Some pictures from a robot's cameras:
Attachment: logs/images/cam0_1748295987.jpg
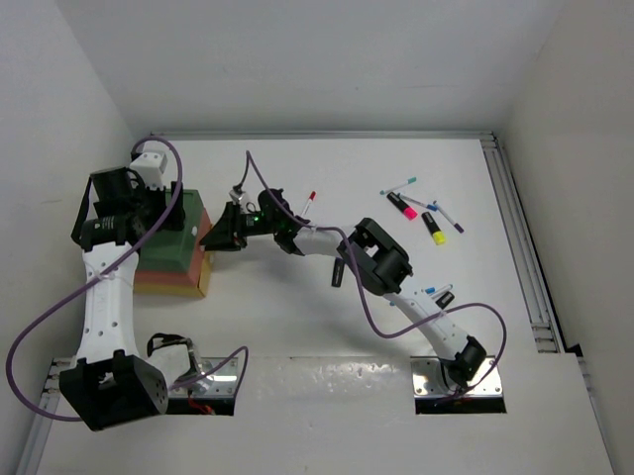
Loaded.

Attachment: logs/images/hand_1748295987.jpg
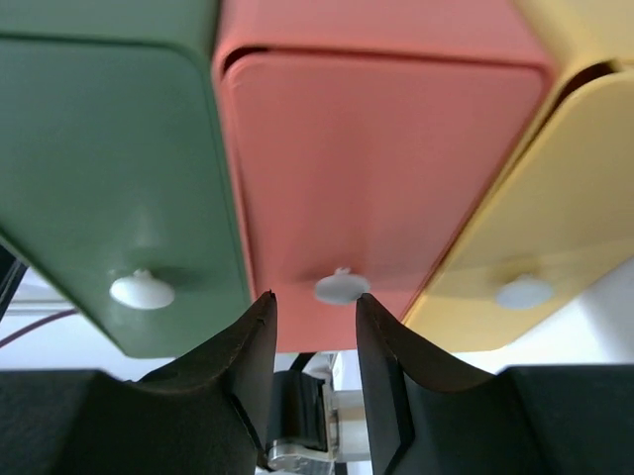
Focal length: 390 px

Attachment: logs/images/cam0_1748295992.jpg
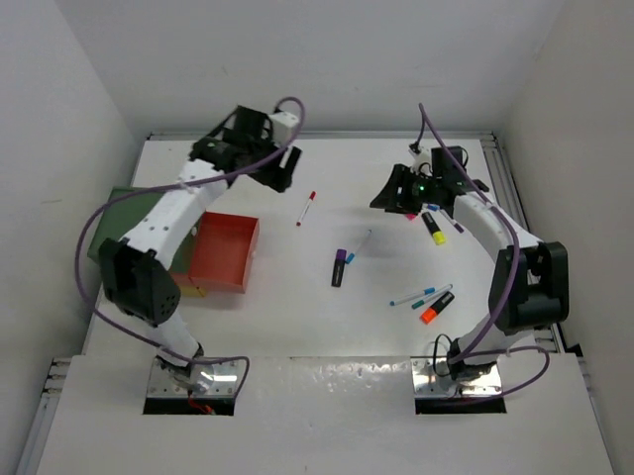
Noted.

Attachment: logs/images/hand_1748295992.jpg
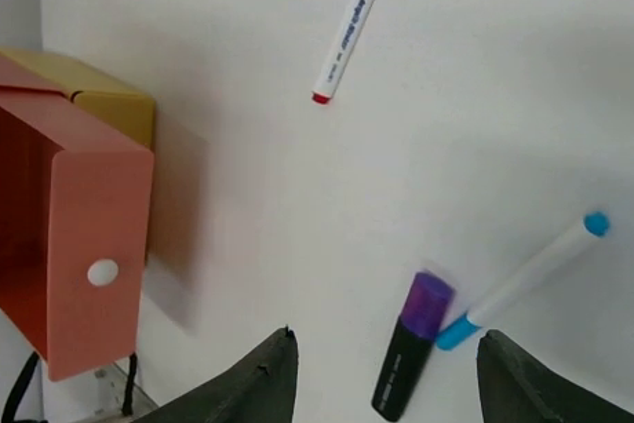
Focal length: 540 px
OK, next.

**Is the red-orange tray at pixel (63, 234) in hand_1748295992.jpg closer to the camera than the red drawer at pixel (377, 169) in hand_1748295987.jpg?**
No

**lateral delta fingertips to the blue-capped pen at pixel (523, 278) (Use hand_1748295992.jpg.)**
Right: 0.070 m

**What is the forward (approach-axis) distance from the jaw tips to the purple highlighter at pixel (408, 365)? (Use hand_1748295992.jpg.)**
0.089 m

